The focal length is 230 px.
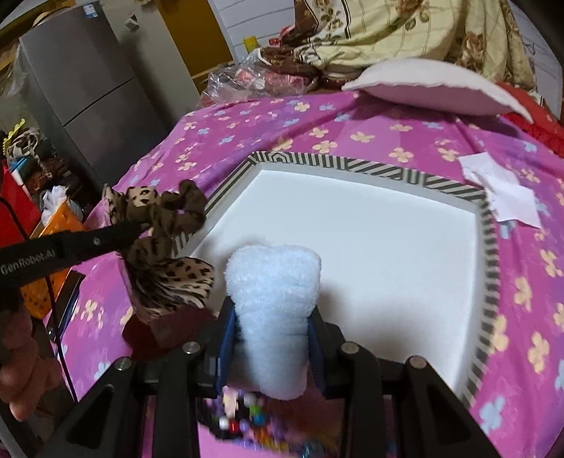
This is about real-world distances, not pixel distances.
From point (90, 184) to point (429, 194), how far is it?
4.767 ft

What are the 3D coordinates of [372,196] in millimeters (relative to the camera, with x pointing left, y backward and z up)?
(-111, -266, 41)

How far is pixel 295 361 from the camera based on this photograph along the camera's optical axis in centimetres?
9.6

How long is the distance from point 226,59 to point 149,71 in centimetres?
69.2

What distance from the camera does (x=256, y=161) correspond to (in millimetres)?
352

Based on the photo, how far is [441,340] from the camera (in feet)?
0.47

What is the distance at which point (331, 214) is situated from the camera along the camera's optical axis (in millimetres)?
263

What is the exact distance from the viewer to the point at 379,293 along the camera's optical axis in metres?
0.19

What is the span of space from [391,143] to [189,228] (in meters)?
0.34

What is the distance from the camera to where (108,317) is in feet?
0.80

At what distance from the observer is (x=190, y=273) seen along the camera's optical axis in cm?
16.4

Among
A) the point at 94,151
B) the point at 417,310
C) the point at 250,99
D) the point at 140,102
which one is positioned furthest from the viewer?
the point at 140,102

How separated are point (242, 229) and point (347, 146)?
223 mm

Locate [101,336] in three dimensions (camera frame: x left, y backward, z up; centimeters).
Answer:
(25.4, -22.4, -14.9)

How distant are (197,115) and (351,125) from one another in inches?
21.48

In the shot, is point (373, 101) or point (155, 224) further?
point (373, 101)

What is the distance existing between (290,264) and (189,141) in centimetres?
58.3

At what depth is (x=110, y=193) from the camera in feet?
0.48

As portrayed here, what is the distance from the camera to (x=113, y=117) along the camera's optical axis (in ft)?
2.94

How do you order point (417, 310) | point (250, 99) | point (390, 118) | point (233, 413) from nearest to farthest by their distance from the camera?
point (233, 413)
point (417, 310)
point (390, 118)
point (250, 99)

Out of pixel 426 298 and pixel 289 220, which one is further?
pixel 289 220

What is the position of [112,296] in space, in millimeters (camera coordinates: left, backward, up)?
(257, -269, -99)
